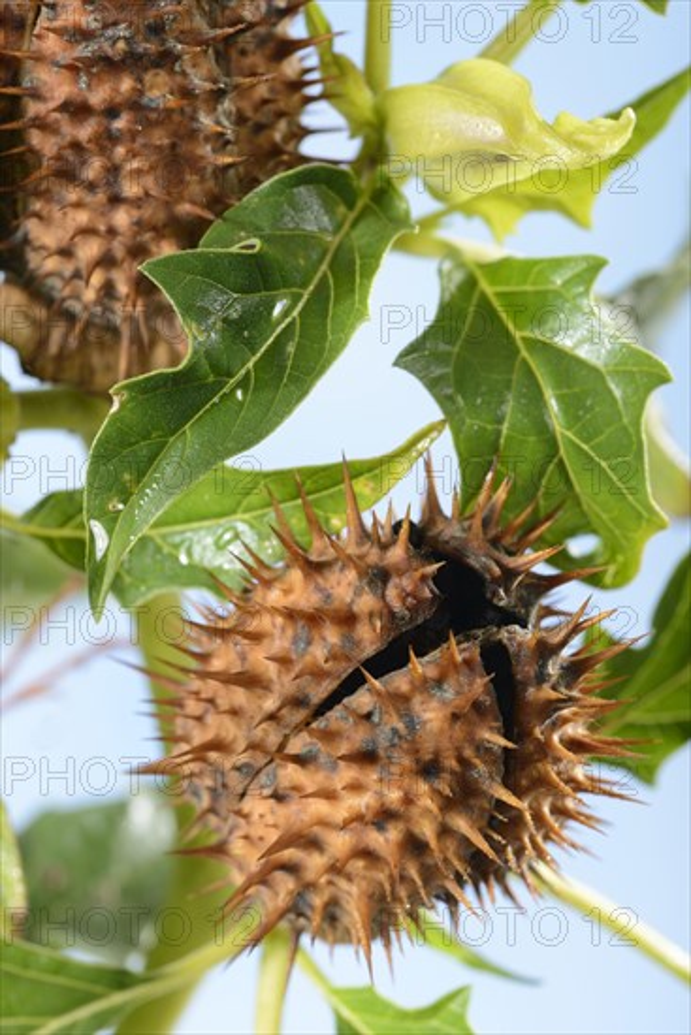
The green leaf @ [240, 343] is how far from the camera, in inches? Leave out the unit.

9.6

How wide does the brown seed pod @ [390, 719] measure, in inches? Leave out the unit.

1.5

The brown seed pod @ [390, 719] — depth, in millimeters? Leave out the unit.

231

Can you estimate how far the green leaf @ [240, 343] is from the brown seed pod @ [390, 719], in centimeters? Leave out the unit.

3.9

